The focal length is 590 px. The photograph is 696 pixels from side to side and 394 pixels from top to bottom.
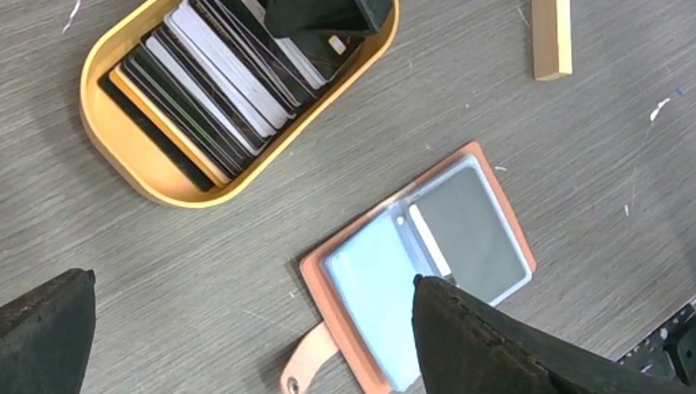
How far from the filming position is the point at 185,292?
1.068 ft

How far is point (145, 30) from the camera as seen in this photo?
308 mm

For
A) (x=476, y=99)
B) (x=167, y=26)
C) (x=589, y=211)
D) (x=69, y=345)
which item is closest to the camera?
(x=69, y=345)

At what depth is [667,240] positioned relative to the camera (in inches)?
20.06

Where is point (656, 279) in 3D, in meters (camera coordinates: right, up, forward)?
(0.240, -0.066, 0.502)

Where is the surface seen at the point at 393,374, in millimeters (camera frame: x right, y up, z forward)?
(26, -107, 361)

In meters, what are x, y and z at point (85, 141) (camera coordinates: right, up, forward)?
(-0.142, 0.030, 0.304)

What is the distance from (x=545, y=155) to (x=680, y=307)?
179 mm

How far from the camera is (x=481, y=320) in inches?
4.20

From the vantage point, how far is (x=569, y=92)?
46.8 cm

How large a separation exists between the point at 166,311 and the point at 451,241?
0.185 m

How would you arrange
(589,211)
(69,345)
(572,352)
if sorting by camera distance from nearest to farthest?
(572,352)
(69,345)
(589,211)

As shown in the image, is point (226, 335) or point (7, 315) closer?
point (7, 315)

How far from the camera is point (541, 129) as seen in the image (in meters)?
0.454

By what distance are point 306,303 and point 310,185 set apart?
7.2 centimetres

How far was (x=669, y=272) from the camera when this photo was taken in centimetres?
50.9

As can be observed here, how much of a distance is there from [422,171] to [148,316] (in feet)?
0.656

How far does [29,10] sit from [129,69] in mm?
64

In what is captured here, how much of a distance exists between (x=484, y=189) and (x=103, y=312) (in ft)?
0.820

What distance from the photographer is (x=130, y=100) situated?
0.988ft

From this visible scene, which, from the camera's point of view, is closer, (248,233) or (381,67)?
(248,233)

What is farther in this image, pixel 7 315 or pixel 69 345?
pixel 69 345

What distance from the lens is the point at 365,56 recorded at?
1.154ft
